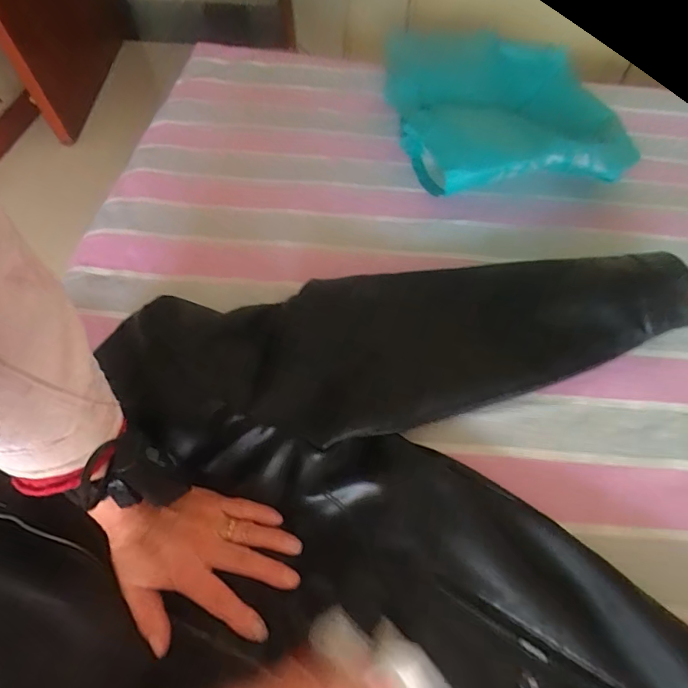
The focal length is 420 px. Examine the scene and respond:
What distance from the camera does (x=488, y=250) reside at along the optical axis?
53.8cm

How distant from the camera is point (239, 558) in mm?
352

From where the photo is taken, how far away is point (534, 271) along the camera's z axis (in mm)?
493

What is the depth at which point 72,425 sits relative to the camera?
28.2cm

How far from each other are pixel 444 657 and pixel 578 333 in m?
0.323

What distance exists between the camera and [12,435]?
0.262 m

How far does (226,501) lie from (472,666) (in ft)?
0.764

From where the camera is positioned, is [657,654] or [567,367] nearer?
[657,654]

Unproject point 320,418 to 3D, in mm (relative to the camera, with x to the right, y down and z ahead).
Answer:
(-22, 69, 396)

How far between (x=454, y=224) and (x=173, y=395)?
0.413 metres

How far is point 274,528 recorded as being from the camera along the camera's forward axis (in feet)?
1.218

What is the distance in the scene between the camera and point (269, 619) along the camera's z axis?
33.5cm

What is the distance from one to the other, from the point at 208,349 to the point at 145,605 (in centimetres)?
21.7

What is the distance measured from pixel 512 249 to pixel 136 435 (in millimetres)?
467

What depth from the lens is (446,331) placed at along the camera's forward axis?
45.3 cm

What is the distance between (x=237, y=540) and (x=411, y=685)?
169mm

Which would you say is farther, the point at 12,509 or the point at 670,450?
the point at 670,450

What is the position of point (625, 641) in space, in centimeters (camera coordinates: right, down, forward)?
(21.3, 22.5, 32.0)

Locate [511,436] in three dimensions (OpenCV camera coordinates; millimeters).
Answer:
(166, 92, 420)

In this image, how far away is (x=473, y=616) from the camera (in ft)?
1.082

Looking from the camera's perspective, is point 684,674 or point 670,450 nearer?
point 684,674

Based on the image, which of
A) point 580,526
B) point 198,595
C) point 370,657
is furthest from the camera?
point 580,526

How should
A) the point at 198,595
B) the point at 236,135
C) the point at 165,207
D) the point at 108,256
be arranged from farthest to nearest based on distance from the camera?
the point at 236,135, the point at 165,207, the point at 108,256, the point at 198,595
